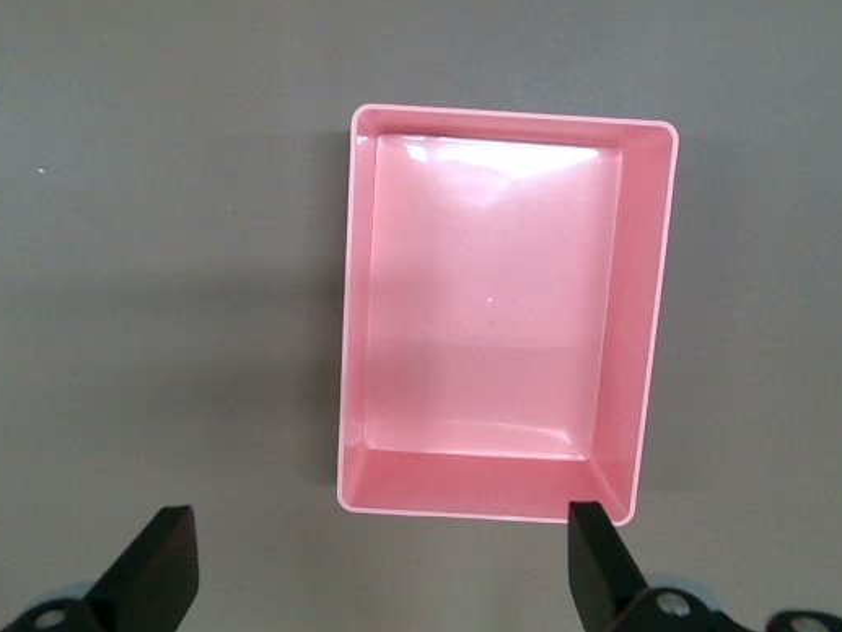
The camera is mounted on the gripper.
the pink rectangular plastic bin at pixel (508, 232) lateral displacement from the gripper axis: right 9 centimetres
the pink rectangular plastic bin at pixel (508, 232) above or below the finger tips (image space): above
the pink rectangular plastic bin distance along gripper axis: 41 centimetres
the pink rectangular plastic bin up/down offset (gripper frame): up 6 centimetres
